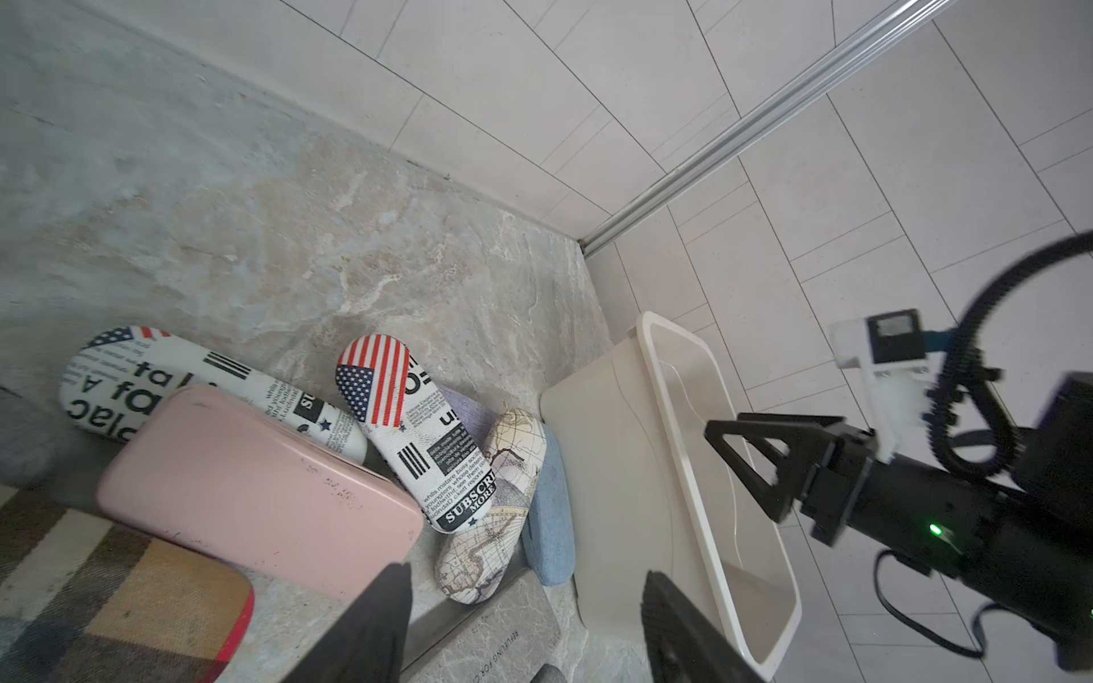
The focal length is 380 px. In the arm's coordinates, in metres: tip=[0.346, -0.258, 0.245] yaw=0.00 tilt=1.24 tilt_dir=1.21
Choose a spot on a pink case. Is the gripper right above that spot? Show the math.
Pink case: pixel (218, 480)
Where the gripper would land: (256, 618)
Error right in the image: about -0.050 m
Error up in the image: about 0.055 m
Image right, in the arm's axes = (cos(yaw), sin(yaw)) = (cos(0.00), sin(0.00)) = (1.000, 0.000)
Image up, in the arm's axes = (-sin(yaw), cos(yaw)) = (0.000, 1.000)
Move = error right * image right + error up * image up = -0.050 * (1.000, 0.000) + 0.055 * (0.000, 1.000) = (-0.050, 0.055) m
New position = tip + move = (0.346, -0.258) + (-0.050, 0.055) = (0.296, -0.203) m
Length of the move = sqrt((-0.050)^2 + 0.055^2) = 0.074 m
Lined up (within 0.02 m)? 0.074 >= 0.02, so no
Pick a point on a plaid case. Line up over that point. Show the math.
Plaid case: pixel (119, 605)
Where the gripper would land: (256, 618)
Error right in the image: about -0.065 m
Error up in the image: about 0.000 m
Image right, in the arm's axes = (cos(yaw), sin(yaw)) = (cos(0.00), sin(0.00)) = (1.000, 0.000)
Image up, in the arm's axes = (-sin(yaw), cos(yaw)) = (0.000, 1.000)
Move = error right * image right + error up * image up = -0.065 * (1.000, 0.000) + 0.000 * (0.000, 1.000) = (-0.065, 0.000) m
New position = tip + move = (0.346, -0.258) + (-0.065, 0.000) = (0.281, -0.258) m
Length of the move = sqrt((-0.065)^2 + 0.000^2) = 0.065 m
Lined up before the move (within 0.02 m)? 0.065 >= 0.02, so no
